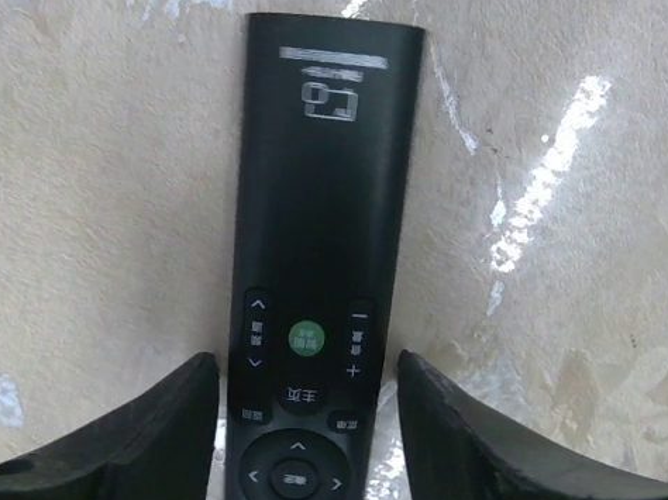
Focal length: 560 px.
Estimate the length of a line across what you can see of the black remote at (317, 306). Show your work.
Real size ≈ 3.8 cm
Edge pixels: (233, 299), (389, 312)
Size in pixels = √((389 − 233)² + (312 − 299)²) = 157 px
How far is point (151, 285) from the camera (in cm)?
14.6
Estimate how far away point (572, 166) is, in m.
0.136
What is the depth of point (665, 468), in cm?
16.0
